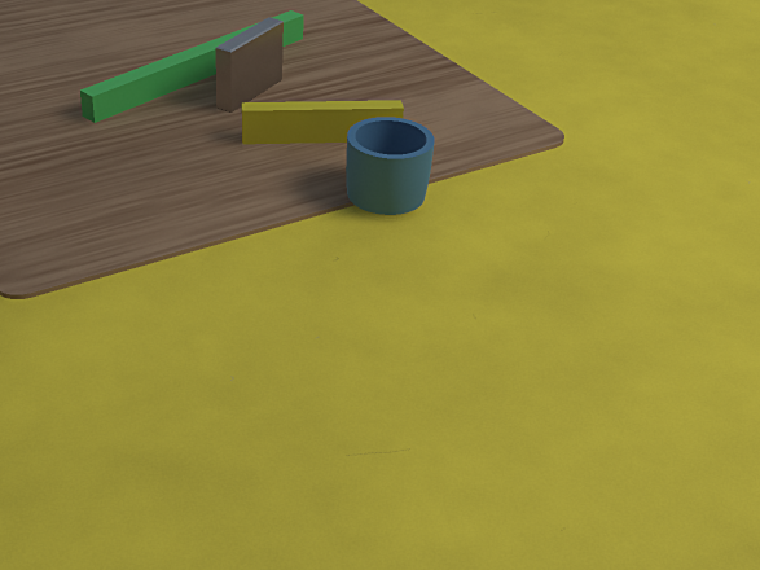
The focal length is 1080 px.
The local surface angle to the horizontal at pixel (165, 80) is 90 degrees.
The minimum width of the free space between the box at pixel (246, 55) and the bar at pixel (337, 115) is 0.026 m.
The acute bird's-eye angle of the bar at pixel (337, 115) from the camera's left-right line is 8 degrees.
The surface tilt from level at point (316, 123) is 90 degrees.
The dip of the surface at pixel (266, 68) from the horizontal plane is 90 degrees.
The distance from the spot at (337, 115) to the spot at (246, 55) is 0.066 m.
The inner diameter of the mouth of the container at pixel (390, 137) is 0.034 m.
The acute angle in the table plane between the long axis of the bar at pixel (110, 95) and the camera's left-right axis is 50 degrees.
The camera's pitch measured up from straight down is 54 degrees.
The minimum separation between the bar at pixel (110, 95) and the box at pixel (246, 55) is 0.023 m.
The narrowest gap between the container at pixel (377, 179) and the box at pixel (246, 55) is 0.093 m.
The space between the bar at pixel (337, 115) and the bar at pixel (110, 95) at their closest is 0.065 m.
